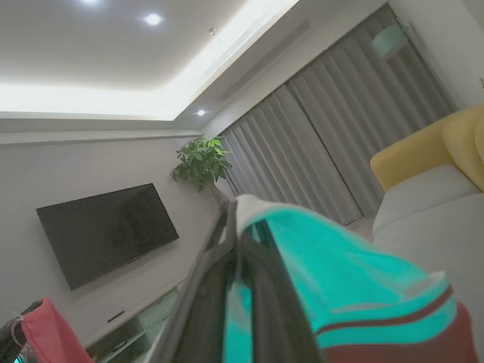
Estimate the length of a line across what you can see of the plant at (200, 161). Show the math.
Physical size ≈ 73.7 cm
Edges: (176, 154), (228, 169)
Size in the image = √((228 - 176)² + (169 - 154)²) = 54 px
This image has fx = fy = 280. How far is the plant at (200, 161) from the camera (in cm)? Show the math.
Distance from the camera = focal length × physical size / size in the image = 280 × 73.7 / 54 = 382.1 cm
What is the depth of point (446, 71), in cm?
248.5
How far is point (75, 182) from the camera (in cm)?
273.3
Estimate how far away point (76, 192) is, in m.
2.69
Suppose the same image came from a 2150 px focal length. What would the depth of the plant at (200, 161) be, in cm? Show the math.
Distance from the camera = focal length × physical size / size in the image = 2150 × 73.7 / 54 = 2934.4 cm
